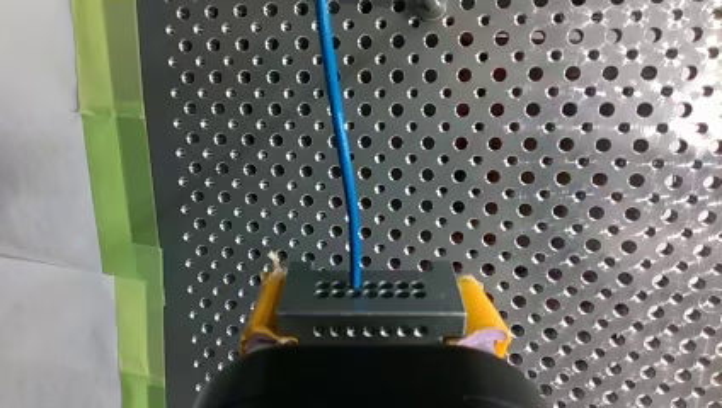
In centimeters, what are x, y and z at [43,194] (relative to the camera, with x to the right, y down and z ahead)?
(-24.0, -1.8, 38.7)

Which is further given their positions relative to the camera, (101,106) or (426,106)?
(101,106)

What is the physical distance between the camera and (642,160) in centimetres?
29.5

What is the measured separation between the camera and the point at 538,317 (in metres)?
0.331

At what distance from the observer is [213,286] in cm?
37.4

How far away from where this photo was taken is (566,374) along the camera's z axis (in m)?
0.334

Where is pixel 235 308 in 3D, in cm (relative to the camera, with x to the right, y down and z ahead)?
(-9.3, 6.6, 37.4)

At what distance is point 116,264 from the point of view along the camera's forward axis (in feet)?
1.271

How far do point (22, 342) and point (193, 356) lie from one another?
0.539ft

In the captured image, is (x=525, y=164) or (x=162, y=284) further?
(x=162, y=284)

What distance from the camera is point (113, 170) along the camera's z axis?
14.55 inches

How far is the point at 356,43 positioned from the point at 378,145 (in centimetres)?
6.3

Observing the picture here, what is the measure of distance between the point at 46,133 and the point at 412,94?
0.267 metres

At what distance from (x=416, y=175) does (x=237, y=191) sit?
0.406 feet

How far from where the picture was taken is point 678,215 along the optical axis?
0.298 meters

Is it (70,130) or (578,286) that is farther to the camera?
(70,130)

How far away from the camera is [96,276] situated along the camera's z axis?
1.293 ft

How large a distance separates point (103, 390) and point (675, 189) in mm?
440

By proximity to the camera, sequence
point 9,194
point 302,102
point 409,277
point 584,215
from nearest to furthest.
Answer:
point 409,277
point 584,215
point 302,102
point 9,194

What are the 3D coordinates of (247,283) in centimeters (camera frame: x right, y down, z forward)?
(-8.3, 4.6, 36.7)

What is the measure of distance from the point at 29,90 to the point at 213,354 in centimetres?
23.3

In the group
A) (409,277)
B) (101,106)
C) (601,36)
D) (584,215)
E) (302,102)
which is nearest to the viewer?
(409,277)

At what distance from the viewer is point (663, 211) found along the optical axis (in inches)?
11.77
